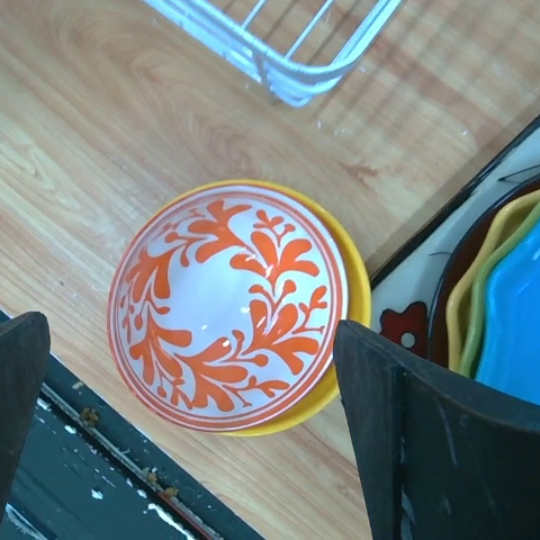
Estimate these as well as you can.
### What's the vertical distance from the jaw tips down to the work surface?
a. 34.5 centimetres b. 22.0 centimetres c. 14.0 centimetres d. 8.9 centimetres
c. 14.0 centimetres

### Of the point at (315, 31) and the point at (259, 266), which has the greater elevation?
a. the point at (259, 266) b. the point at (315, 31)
a. the point at (259, 266)

